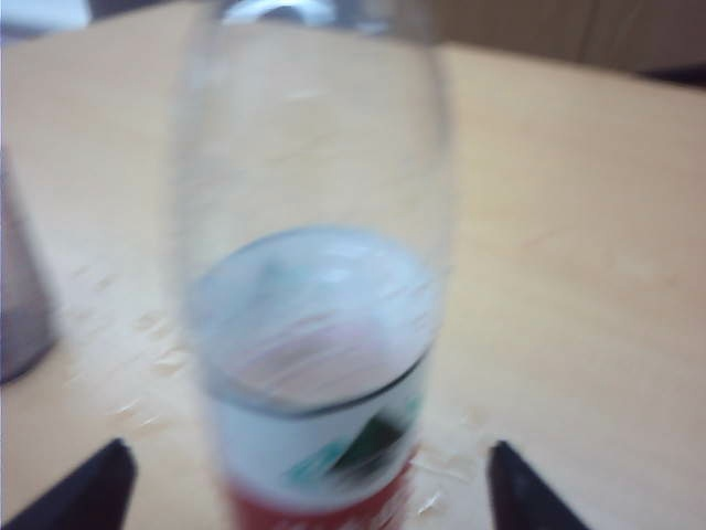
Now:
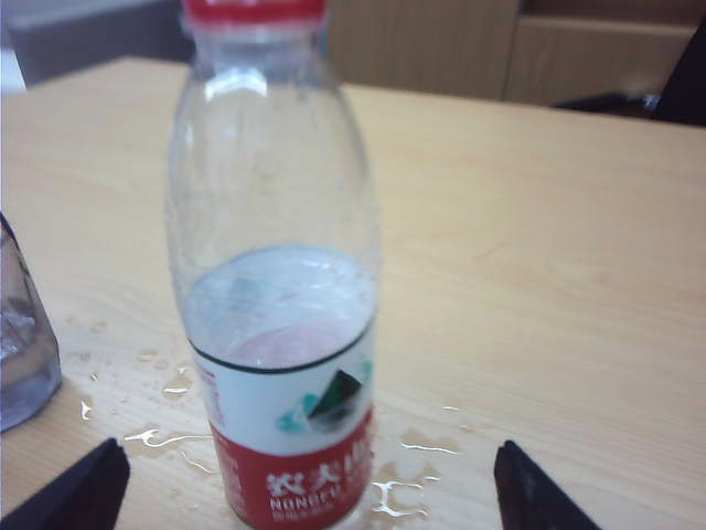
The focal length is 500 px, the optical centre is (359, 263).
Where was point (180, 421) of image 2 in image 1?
[169, 399]
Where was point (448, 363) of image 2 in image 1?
[474, 366]
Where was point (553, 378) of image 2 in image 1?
[596, 397]
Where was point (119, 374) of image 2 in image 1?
[115, 339]
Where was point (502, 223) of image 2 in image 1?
[559, 206]
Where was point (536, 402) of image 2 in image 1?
[572, 425]
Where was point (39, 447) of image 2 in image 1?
[20, 411]
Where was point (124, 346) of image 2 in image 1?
[125, 308]
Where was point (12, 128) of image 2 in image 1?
[55, 64]
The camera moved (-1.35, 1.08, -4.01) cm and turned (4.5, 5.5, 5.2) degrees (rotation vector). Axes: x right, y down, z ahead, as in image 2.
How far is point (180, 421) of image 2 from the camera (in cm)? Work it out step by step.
Same point in image 1: (169, 399)
Lens distortion: small
Corrected for the turn = (169, 399) rotated by (-4.5, -5.5, -5.2) degrees = (122, 469)
Shift in x = 122 - 180 = -58 px
Pixels from centre = 122 - 359 = -237 px
Depth = (focal length × move right - pixels from centre × move ahead) / shift = (500 × (-1.35) - (-237) × (-4.01)) / (-58) = (-675 - 950.37) / (-58) = -1625.37 / (-58) = 28.0 cm
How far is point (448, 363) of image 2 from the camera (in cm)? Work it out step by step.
Same point in image 1: (474, 366)
Lens distortion: small
Corrected for the turn = (474, 366) rotated by (-4.5, -5.5, -5.2) degrees = (437, 397)
Shift in y = 397 - 363 = 34 px
Pixels from centre = 397 - 263 = 134 px
Depth = (focal length × move down - pixels from centre × move ahead) / shift = (500 × 1.08 - 134 × (-4.01)) / 34 = (540 - (-537.34)) / 34 = 1077.34 / 34 = 31.7 cm
